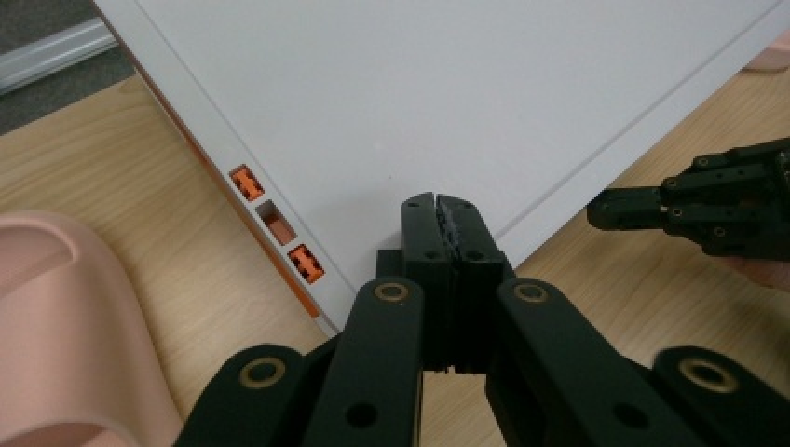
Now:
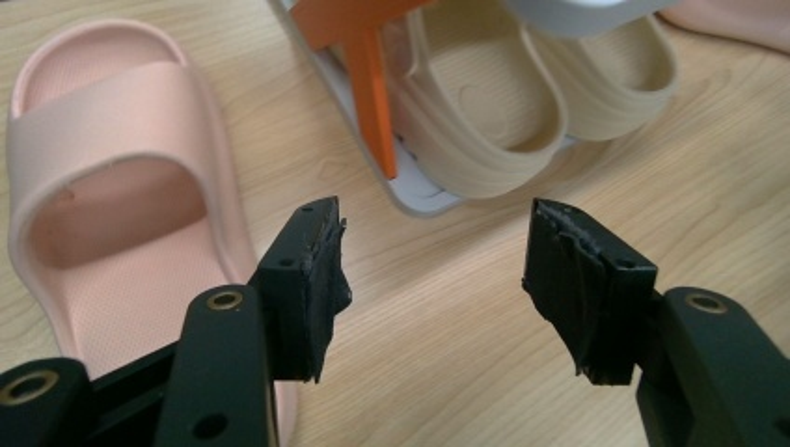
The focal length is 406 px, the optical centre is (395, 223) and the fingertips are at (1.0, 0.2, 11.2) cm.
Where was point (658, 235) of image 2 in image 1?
[602, 305]
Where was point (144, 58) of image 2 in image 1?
[35, 258]
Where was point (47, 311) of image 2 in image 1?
out of view
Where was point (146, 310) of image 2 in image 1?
out of view
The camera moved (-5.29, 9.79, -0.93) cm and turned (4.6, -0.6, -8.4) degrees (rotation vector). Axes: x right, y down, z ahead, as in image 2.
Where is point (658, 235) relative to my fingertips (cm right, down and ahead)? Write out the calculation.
Match in image 1: (602, 305)
Lens distortion: small
Corrected for the turn = (602, 305) rotated by (-4.6, 0.6, 8.4) degrees = (595, 371)
Disparity in y = 371 - 235 = 136 px
Pixels from centre = 371 - 223 = 148 px
Depth = (focal length * move down - pixels from centre * move ahead) / disparity = (406 * 9.79 - 148 * (-0.93)) / 136 = (3974.74 - (-137.64)) / 136 = 4112.38 / 136 = 30.2 cm
Right of the camera ~ 19.8 cm
Down from the camera ~ 0.9 cm
Offset = (right, down, depth) - fingertips = (19.8, 0.9, 30.2) - (1.0, 0.2, 11.2) = (18.8, 0.7, 19.0) cm
Between the fingers? no
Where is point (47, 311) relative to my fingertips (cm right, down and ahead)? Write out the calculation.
Match in image 1: out of view, so can't triangulate
Estimated depth ~ 17.5 cm
Right of the camera ~ -15.2 cm
Down from the camera ~ 3.9 cm
Offset = (right, down, depth) - fingertips = (-15.2, 3.9, 17.5) - (1.0, 0.2, 11.2) = (-16.2, 3.7, 6.3) cm
Between the fingers? no
